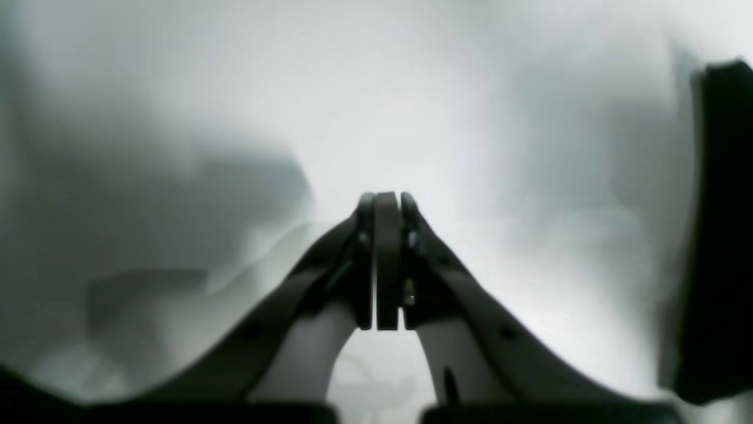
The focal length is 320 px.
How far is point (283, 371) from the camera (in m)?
0.060
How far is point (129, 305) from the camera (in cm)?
15.8
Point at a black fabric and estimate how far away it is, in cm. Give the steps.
Pixel: (715, 373)
Edge pixels: (713, 67), (713, 399)
Span in pixels = 399 − 67 = 332 px
Physical span ≈ 20.7 cm
Distance = focal length × physical span / span in pixels = 320 × 20.7 / 332 = 20.0 cm
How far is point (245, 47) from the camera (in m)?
0.157
